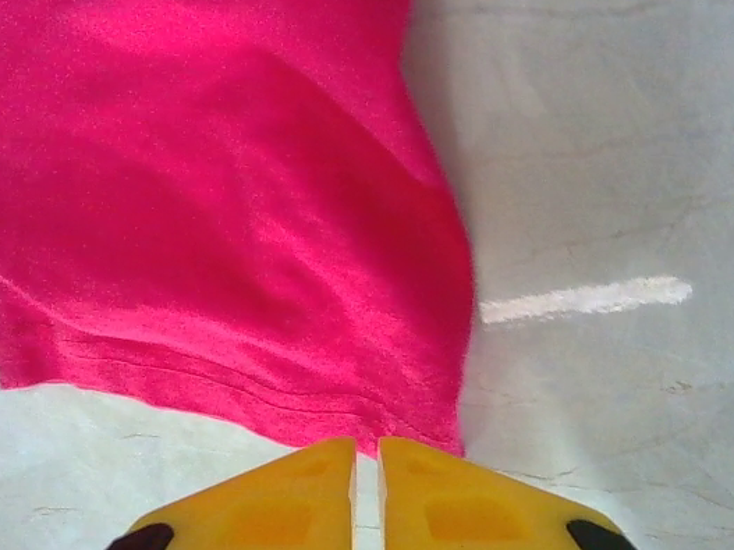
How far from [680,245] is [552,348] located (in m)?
0.04

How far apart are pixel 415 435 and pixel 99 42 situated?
0.427ft

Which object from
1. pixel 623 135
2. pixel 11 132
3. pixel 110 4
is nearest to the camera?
pixel 623 135

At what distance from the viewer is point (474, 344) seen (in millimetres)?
139

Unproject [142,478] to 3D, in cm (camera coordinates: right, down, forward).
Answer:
(-8.8, 7.9, 21.3)

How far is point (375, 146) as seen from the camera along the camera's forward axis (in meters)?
0.12

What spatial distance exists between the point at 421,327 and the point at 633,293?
0.05m

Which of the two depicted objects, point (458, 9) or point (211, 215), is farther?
point (211, 215)

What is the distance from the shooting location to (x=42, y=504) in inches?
9.91

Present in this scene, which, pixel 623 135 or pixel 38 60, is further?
pixel 38 60

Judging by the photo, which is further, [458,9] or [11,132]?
[11,132]

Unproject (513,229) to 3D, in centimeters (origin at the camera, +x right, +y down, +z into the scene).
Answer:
(3.3, -1.0, 12.3)

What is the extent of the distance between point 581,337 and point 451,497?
7.0cm

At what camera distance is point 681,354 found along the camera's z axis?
0.399ft

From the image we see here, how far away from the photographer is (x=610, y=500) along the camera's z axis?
0.14 m

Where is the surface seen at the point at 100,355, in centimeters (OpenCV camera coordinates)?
(-9.0, 2.7, 18.4)

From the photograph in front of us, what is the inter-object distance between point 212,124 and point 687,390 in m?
0.13

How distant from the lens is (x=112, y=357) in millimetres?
183

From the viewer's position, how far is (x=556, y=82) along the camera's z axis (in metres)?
0.11

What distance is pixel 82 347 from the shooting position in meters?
0.18

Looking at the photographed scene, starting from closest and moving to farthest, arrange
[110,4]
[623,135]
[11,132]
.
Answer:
[623,135], [110,4], [11,132]

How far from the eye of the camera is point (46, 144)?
0.499 ft

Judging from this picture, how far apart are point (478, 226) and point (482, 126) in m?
0.02
